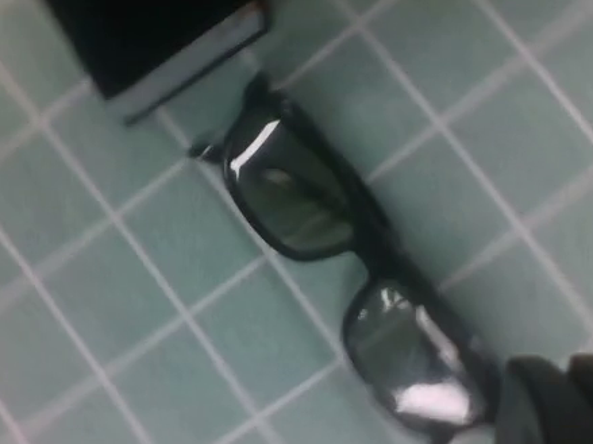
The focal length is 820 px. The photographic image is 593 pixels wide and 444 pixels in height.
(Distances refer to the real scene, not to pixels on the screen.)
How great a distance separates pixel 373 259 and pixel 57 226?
0.128m

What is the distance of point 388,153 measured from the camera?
326 millimetres

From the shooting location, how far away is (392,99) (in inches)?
12.93

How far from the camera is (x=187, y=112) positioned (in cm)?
33.1

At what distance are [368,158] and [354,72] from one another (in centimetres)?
3.5

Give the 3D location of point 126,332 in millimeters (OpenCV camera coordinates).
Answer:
(-68, 44, 323)

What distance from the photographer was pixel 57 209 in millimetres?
329

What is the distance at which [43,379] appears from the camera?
32.2 centimetres

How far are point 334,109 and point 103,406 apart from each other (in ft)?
0.492

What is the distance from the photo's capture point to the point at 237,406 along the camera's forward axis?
0.319 meters

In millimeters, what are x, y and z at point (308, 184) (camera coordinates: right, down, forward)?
(5, -15, 319)

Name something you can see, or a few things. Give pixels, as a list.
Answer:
- glasses (350, 222)

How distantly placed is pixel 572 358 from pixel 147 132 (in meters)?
0.186

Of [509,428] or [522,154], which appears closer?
[509,428]

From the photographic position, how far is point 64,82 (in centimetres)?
33.4

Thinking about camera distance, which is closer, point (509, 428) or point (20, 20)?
point (509, 428)

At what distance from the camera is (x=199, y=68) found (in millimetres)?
318
